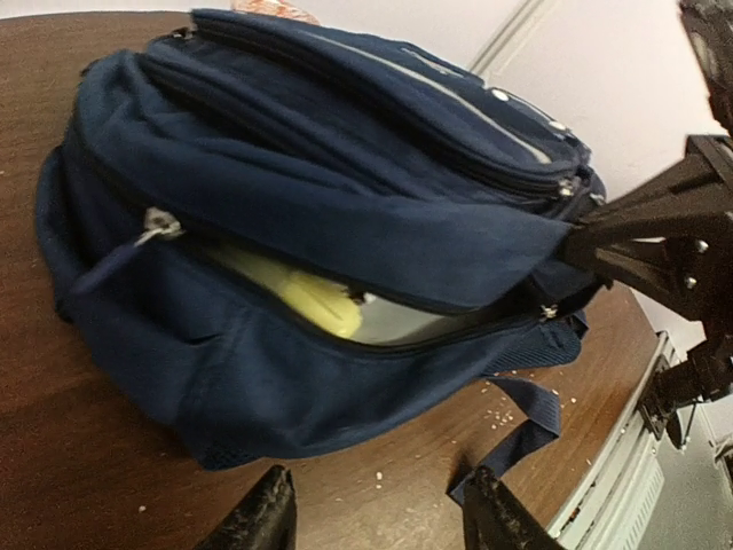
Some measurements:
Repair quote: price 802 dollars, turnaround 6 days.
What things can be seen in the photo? Backpack, table, black gripper parts, wall
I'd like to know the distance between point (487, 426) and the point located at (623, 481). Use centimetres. 22.5
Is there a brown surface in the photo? Yes, there is.
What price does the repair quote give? The repair quote gives a price of 802 dollars.
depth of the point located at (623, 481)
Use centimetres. 33.6
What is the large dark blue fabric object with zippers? It is a backpack, lying with one compartment partly open.
